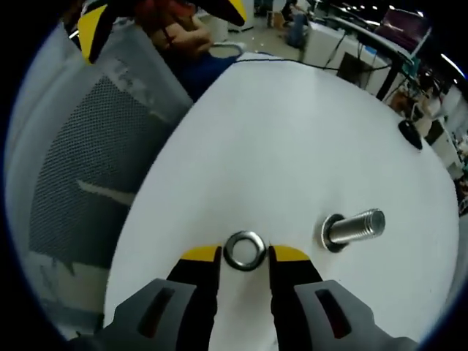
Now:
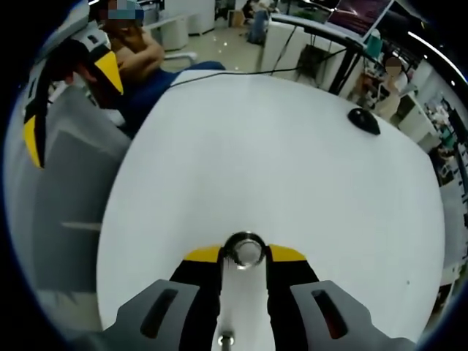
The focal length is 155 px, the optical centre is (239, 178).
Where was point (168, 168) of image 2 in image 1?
[244, 134]
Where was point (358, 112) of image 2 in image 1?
[407, 124]
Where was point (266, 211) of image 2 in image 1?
[348, 197]
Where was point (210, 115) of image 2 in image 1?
[285, 93]
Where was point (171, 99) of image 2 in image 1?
[238, 72]
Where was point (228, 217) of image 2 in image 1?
[315, 198]
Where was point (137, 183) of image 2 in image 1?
[200, 144]
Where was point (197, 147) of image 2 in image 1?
[277, 119]
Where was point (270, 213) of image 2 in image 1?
[351, 200]
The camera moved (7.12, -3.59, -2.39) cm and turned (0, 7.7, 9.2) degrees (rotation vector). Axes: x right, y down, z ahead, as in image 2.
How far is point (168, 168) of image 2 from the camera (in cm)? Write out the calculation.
In image 1: (244, 134)
Lens distortion: too large to triangulate
Depth ≈ 19.6 cm
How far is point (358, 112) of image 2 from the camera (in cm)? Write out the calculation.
In image 1: (407, 124)
Lens distortion: too large to triangulate
Depth ≈ 25.6 cm
